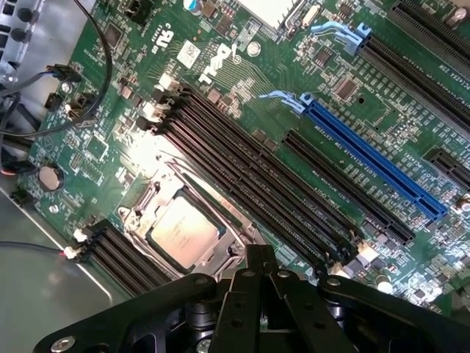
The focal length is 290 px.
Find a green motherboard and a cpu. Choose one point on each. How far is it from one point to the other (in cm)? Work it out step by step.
Green motherboard: pixel (221, 81), depth ≈ 17.7 cm
Cpu: pixel (184, 232), depth ≈ 19.9 cm
Gap across the image ≈ 9.9 cm
Depth gap = 19.9 - 17.7 = 2.2 cm
Straight-line distance = √(gap across the image² + depth gap²) = √(9.9² + 2.2²) = 10.1 cm
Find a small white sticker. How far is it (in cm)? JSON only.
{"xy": [189, 54], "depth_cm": 17.9}
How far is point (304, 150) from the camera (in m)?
0.16
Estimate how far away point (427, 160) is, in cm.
15.3
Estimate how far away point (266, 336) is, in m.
0.08
